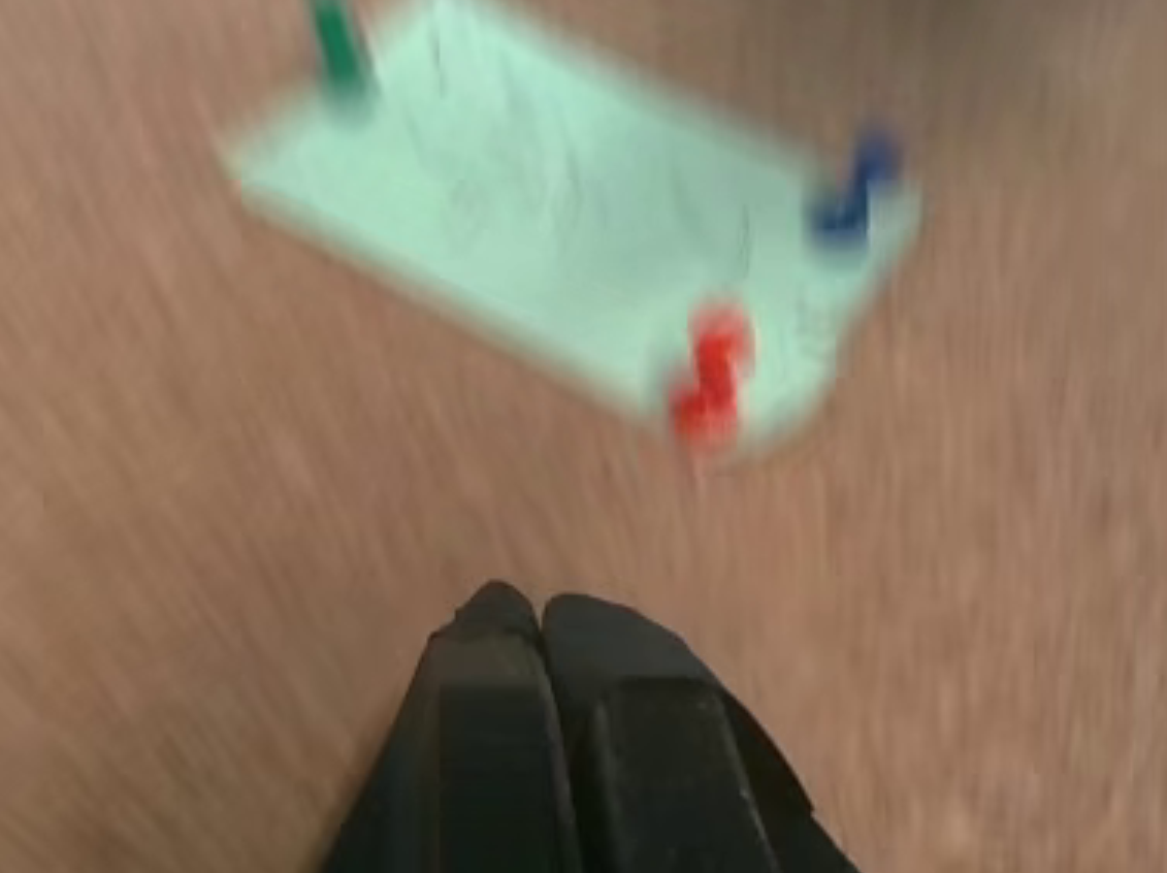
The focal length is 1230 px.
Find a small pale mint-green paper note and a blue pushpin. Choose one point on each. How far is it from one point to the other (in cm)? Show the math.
Small pale mint-green paper note: at (533, 187), depth ≈ 15.7 cm
Blue pushpin: at (843, 208), depth ≈ 15.9 cm
Difference in the image plane ≈ 4.1 cm
Depth difference = 15.9 - 15.7 = 0.2 cm
Distance = √(difference in the image plane² + depth difference²) = √(4.1² + 0.2²) = 4.1 cm
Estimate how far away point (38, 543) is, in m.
0.121
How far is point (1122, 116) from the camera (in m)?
0.177
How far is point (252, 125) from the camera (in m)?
0.159
